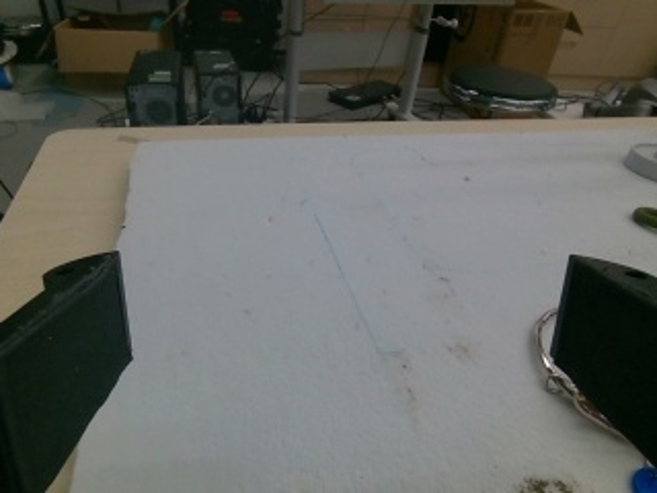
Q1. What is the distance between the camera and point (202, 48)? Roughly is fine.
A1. 251 centimeters

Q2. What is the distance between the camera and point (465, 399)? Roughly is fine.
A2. 21 centimeters

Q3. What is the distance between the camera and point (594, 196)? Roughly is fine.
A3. 39 centimeters

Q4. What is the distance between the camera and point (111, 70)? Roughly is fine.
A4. 217 centimeters

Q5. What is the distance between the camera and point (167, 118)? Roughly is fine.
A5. 140 centimeters

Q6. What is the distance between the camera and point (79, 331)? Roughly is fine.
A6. 7 centimeters

